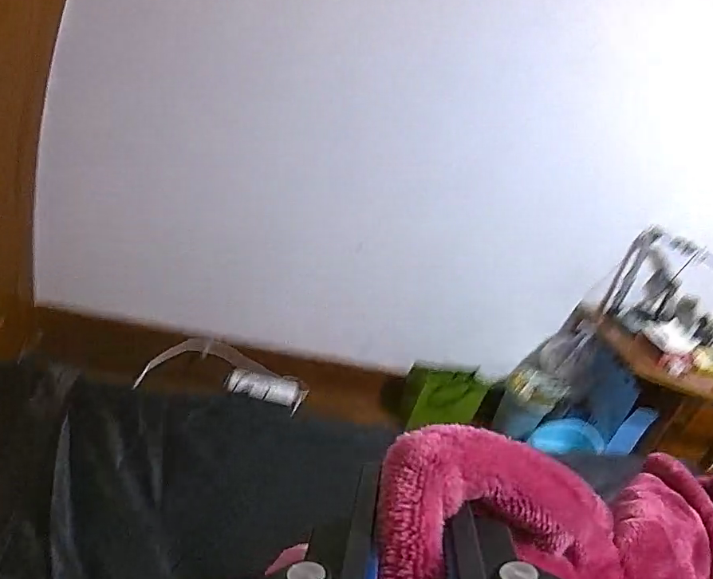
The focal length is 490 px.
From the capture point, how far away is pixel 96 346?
1.669 meters

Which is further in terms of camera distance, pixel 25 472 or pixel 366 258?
pixel 366 258

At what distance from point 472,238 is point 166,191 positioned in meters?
1.051

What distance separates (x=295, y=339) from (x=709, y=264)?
6.008 ft

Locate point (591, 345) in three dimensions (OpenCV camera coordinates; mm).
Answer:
(906, 204, 1731)

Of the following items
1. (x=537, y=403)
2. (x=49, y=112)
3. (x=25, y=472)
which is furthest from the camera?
(x=537, y=403)

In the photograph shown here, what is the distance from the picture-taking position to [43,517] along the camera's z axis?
350 mm

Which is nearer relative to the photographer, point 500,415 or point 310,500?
point 310,500

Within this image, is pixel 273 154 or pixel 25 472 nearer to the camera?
pixel 25 472

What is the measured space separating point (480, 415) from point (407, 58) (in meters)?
1.398

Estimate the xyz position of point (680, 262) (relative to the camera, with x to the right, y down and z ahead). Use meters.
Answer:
(1.367, -0.153, 1.757)

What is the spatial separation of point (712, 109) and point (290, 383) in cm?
200.7

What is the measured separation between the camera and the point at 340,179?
5.083 ft

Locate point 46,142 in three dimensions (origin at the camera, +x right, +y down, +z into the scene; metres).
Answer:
(-1.060, -0.525, 1.368)

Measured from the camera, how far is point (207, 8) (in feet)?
4.198

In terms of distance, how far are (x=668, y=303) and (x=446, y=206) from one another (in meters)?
1.101

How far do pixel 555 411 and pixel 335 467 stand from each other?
59.40 inches

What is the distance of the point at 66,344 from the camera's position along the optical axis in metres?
1.619

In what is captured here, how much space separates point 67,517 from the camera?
361 mm

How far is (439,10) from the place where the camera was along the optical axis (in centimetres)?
134.0

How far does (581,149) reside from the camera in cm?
155.7

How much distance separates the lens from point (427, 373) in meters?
1.737

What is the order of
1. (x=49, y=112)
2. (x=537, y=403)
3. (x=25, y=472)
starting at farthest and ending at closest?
(x=537, y=403) → (x=49, y=112) → (x=25, y=472)
